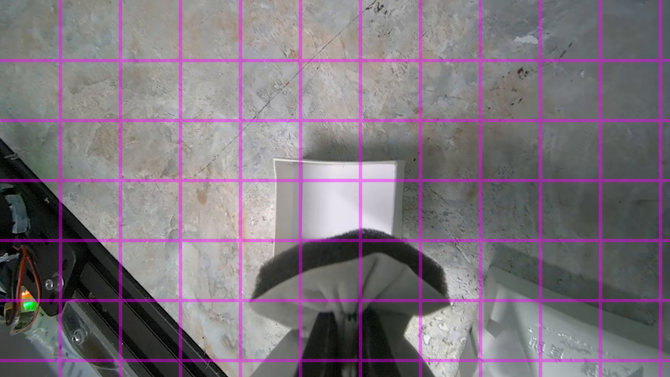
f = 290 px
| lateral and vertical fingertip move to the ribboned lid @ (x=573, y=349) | right by 103 mm / down by 42 mm |
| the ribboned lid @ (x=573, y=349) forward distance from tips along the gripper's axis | 21 mm |
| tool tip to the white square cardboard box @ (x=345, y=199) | 99 mm |
